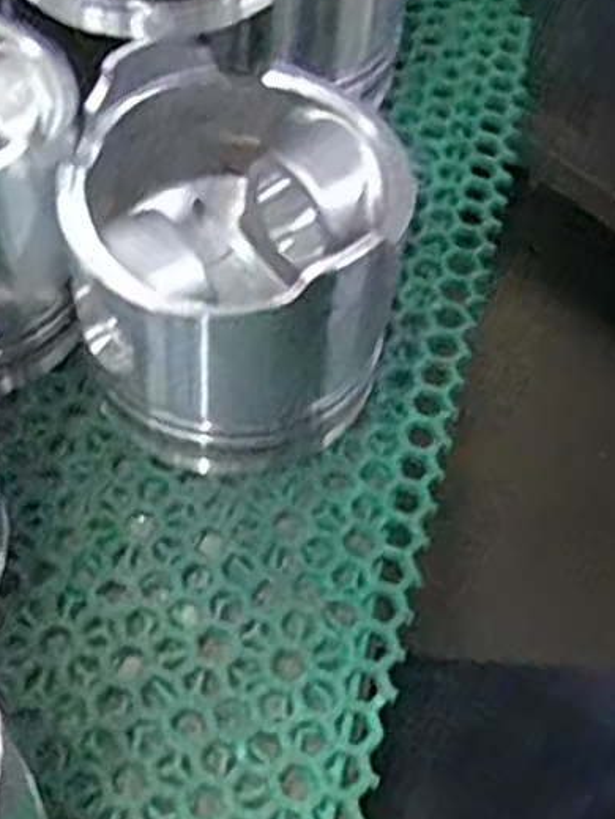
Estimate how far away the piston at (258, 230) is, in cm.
29.8
